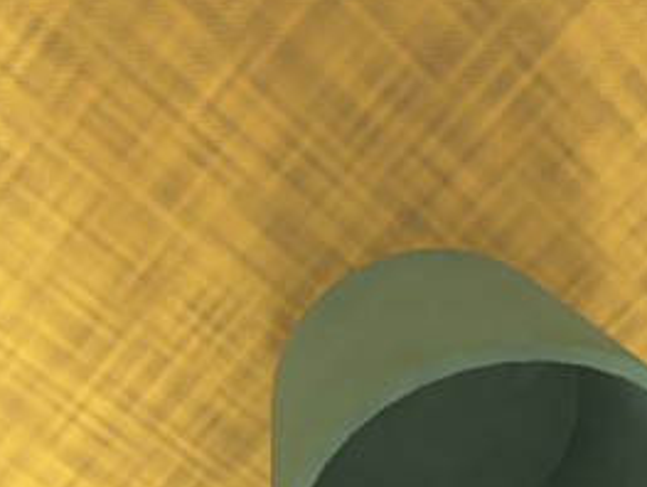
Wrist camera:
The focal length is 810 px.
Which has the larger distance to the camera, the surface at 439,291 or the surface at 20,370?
The surface at 20,370.
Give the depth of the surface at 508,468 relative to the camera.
21.9 centimeters.
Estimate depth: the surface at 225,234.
20.7 centimeters.
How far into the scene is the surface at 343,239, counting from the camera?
20.9 centimeters.
